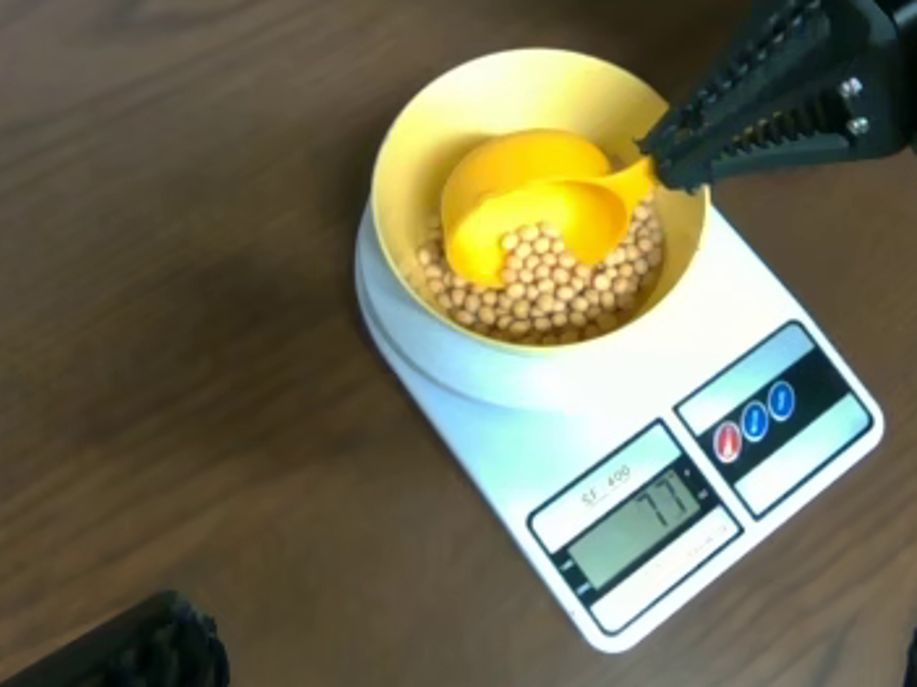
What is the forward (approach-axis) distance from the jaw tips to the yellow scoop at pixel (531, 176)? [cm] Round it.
20 cm

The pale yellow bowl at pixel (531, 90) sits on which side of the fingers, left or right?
Left

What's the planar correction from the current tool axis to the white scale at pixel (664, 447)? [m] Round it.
0.04 m right / 0.11 m down

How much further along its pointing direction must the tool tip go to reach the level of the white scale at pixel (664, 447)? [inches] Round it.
8 in

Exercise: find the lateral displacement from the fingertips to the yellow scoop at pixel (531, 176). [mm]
13 mm left

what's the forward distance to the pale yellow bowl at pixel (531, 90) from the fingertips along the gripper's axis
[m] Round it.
0.27 m

